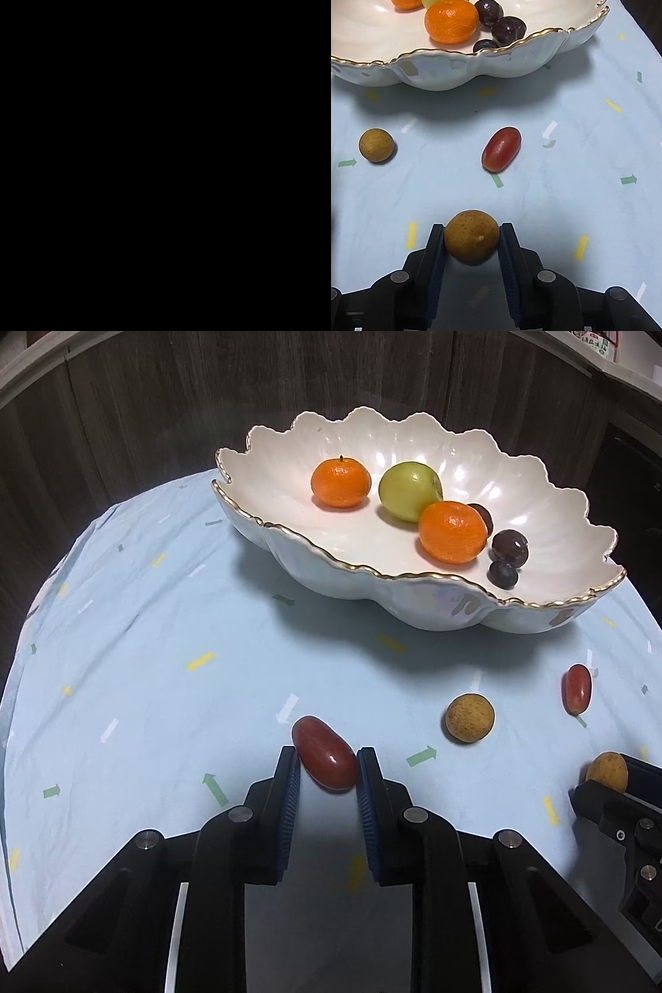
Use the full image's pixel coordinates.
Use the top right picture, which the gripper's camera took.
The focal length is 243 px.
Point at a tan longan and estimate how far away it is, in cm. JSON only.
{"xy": [471, 236], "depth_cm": 10.6}
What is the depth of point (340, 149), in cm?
16.2
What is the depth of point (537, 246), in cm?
12.5
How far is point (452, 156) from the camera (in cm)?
15.4
